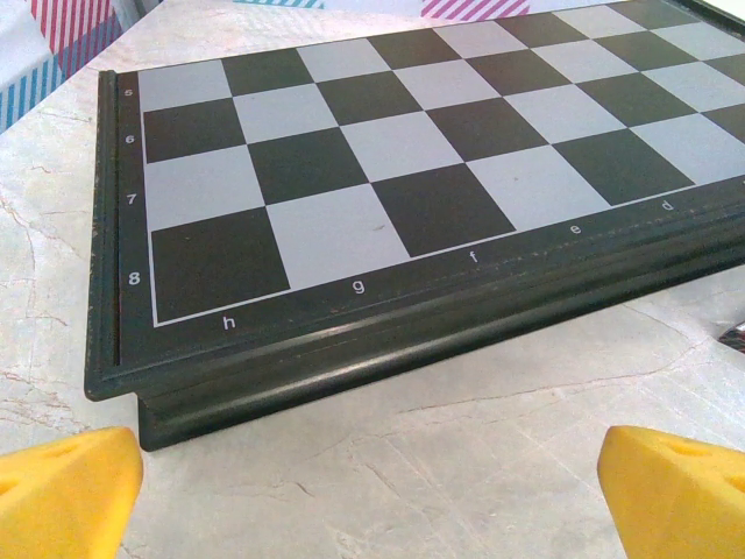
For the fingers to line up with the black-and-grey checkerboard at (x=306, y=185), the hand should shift 0.02 m left.
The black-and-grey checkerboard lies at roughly 0.17 m from the camera.
